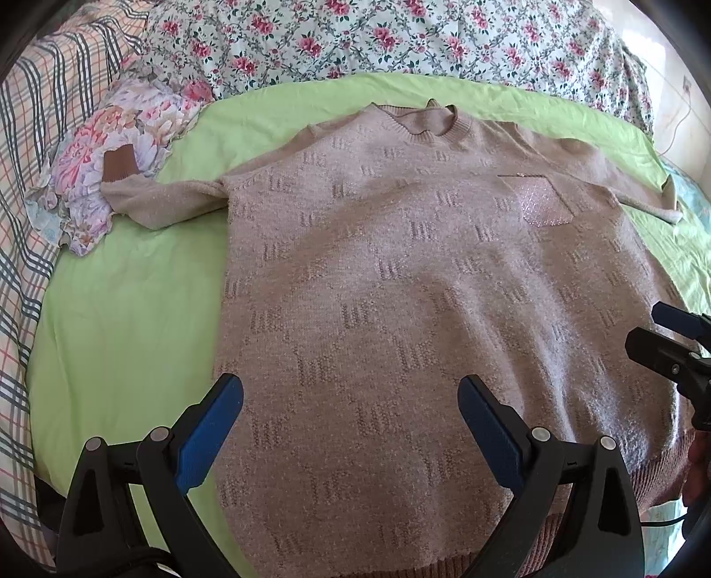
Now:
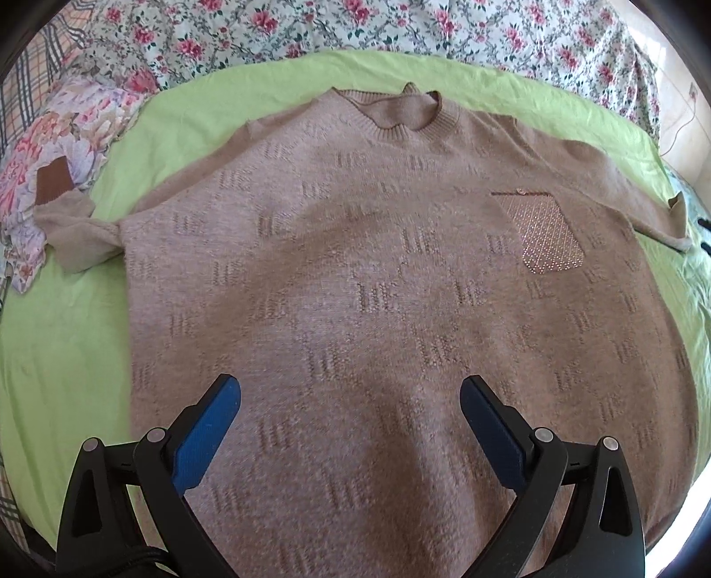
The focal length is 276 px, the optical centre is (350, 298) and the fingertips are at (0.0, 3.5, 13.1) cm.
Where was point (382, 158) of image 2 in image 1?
[416, 152]
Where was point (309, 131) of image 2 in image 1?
[362, 132]
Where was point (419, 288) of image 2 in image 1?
[450, 227]
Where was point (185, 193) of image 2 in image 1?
[276, 164]
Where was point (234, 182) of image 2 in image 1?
[314, 160]
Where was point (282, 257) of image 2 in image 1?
[352, 210]
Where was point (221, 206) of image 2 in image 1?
[305, 175]
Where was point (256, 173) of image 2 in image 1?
[328, 156]
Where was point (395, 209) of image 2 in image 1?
[430, 180]
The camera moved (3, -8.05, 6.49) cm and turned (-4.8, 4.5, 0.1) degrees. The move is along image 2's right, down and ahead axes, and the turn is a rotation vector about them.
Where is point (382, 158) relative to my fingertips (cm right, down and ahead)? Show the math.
Match in image 1: (416, 152)
Lens distortion: too large to triangulate
Depth by eye ≈ 24.0 cm
Right of the camera ≈ 3.0 cm
Down from the camera ≈ -13.5 cm
Offset = (right, down, depth) - fingertips = (3.0, -13.5, 24.0) - (0.0, 3.5, 13.1) = (3.0, -17.0, 10.9) cm
Is that point where the fingertips would close? no
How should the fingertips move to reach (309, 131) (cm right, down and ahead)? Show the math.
Match in image 1: (362, 132)
Lens distortion: too large to triangulate
Depth by eye ≈ 23.0 cm
Right of the camera ≈ -4.0 cm
Down from the camera ≈ -16.2 cm
Offset = (right, down, depth) - fingertips = (-4.0, -16.2, 23.0) - (0.0, 3.5, 13.1) = (-4.0, -19.7, 9.9) cm
Is that point where the fingertips would close? no
